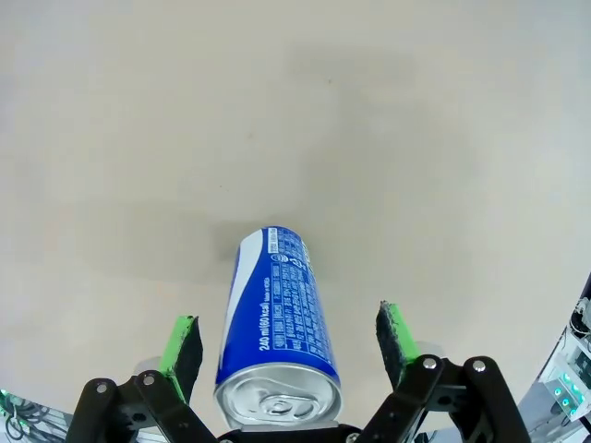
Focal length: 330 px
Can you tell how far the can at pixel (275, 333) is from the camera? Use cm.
12.5
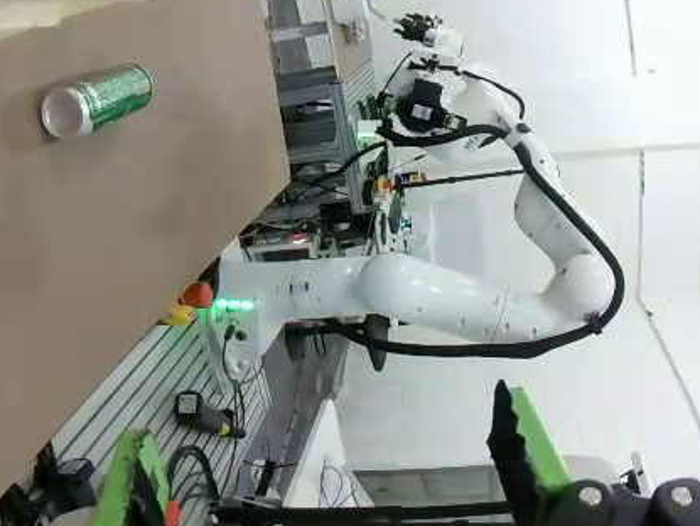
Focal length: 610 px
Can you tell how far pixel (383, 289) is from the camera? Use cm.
100.5
